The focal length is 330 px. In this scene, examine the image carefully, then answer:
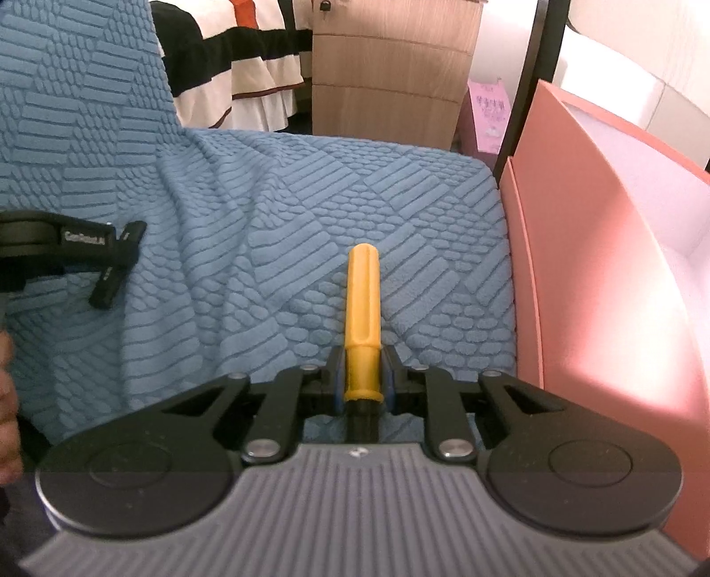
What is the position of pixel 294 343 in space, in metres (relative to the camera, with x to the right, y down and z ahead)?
(-0.040, 0.040, 0.188)

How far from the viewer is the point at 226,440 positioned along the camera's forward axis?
0.210 ft

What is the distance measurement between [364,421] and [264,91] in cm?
65.8

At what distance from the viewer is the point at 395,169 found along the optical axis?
30.1 centimetres

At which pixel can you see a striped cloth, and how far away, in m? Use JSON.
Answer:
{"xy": [240, 67], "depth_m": 0.506}

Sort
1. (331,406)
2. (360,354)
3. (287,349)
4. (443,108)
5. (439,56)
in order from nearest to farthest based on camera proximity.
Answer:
(331,406)
(360,354)
(287,349)
(439,56)
(443,108)

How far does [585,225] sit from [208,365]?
224mm

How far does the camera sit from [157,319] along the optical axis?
0.627 ft

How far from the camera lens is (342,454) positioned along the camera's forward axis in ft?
0.18

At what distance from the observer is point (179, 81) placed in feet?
1.15

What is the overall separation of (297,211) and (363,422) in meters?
0.19

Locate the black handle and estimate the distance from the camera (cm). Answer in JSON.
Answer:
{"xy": [116, 271], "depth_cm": 19.6}

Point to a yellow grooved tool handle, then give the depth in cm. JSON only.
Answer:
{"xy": [363, 306], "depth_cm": 15.8}

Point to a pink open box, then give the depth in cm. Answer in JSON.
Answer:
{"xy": [599, 266], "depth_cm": 12.2}

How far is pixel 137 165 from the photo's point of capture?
279 mm

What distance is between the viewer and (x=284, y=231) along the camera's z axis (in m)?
0.24

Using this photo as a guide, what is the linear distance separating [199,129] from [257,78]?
29.3 cm

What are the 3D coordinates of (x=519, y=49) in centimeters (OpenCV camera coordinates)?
(60.1, -86.5, 92.2)

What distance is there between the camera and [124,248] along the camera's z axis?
192 mm

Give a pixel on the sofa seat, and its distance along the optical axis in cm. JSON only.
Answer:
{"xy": [311, 213], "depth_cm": 25.7}

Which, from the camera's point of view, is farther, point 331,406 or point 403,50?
point 403,50

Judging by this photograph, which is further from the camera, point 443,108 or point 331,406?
point 443,108
